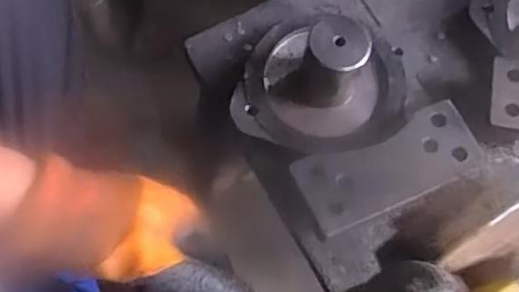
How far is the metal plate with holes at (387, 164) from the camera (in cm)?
46.5
